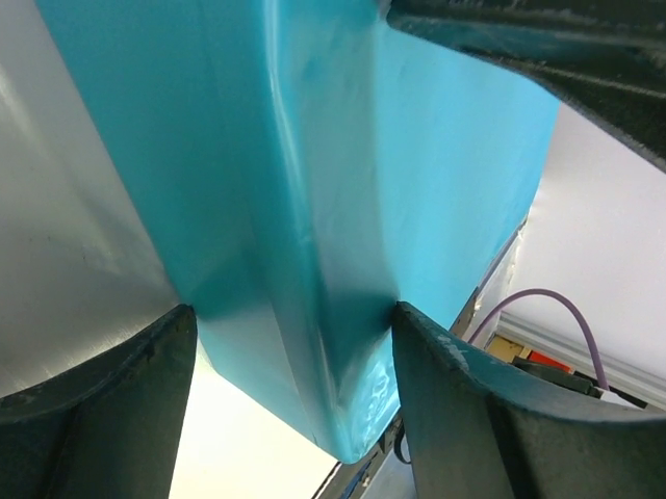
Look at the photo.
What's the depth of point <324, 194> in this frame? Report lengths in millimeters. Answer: Roughly 87mm
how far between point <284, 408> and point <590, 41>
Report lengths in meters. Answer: Roughly 0.128m
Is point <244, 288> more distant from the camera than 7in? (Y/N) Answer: N
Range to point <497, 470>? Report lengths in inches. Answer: Roughly 2.8in
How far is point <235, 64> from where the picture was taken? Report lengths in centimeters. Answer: Roughly 6.6cm
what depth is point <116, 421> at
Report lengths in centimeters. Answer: Roughly 7.7cm
